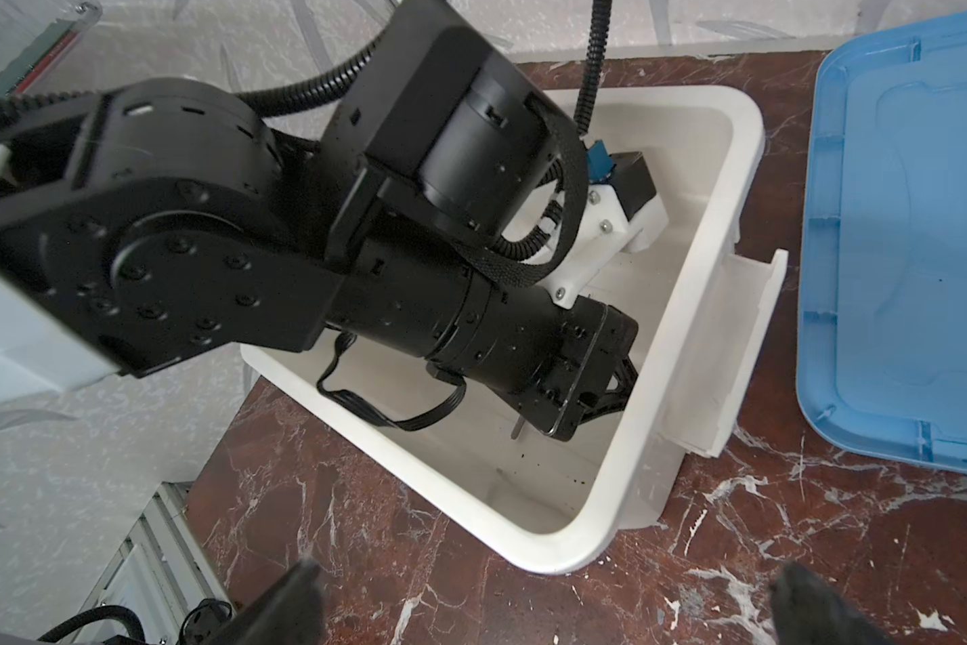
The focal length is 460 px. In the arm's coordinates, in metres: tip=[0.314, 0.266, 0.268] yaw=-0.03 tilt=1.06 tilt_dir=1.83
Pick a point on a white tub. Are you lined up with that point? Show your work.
White tub: at (704, 331)
Where the gripper would land if lowered vertically: (722, 594)
Offset right in the image ≈ 0.033 m (measured parallel to the ground, though from here the point appears left of the landing spot)
Offset up in the image ≈ 0.096 m
Image right, in the arm's axes = (cos(yaw), sin(yaw)) = (cos(-0.03), sin(-0.03)) = (1.000, -0.030)
Image up, in the arm's axes = (-sin(yaw), cos(yaw)) = (0.030, 1.000)
Move = offset right × image right + offset up × image up = 0.033 × (1.000, -0.030) + 0.096 × (0.030, 1.000) = (0.036, 0.095) m
Goal = tip + move = (0.314, 0.266) + (0.036, 0.095) = (0.350, 0.361) m
Distance to move = √(0.036² + 0.095²) = 0.102 m
Lined up (within 0.02 m)? 0.102 ≥ 0.02, so no
